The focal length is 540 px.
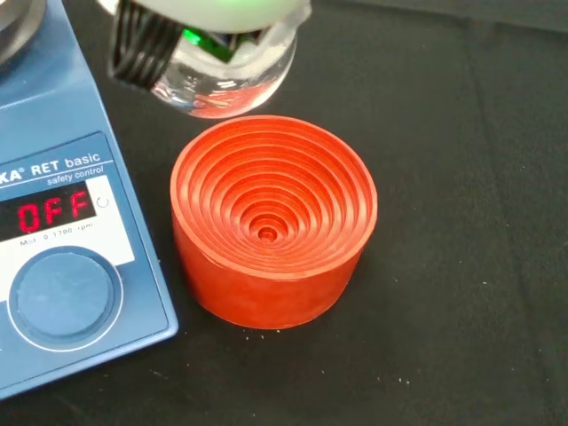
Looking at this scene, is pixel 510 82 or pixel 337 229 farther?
pixel 510 82

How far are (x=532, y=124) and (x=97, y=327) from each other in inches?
12.07

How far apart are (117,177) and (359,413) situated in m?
0.148

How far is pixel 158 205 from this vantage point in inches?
11.42

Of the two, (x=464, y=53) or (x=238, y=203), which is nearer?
(x=238, y=203)

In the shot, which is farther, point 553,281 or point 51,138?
point 553,281

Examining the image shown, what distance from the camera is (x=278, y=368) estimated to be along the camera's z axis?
24.6cm

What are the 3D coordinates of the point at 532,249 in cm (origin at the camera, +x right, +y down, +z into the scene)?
(13.8, 2.0, 30.7)

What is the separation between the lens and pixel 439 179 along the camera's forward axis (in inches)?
12.94

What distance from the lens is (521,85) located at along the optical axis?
1.291 ft

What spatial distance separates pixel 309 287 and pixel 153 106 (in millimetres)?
168

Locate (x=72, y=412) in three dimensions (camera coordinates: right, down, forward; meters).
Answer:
(-0.087, 0.081, 0.223)

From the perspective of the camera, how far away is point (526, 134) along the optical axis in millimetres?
364

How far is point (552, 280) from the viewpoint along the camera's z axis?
29.7cm

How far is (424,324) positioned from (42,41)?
0.768ft

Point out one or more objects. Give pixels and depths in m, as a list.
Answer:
- red stand (271, 218): 0.283 m

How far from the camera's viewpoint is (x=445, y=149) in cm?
34.5

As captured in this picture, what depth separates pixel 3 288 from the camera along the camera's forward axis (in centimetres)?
21.0
